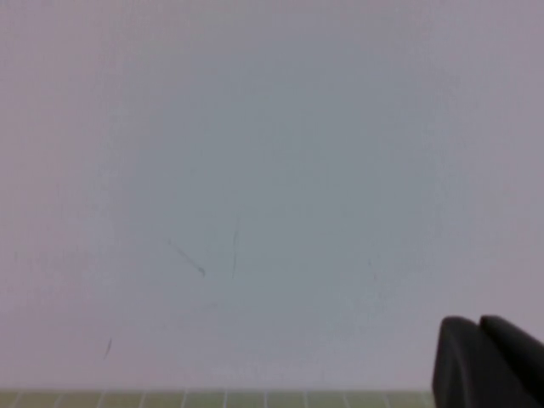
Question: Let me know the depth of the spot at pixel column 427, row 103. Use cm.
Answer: 51.7

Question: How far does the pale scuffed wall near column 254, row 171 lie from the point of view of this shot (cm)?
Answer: 52.3

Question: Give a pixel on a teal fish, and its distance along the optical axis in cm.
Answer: Teal fish not found

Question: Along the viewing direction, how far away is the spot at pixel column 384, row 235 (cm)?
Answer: 54.7

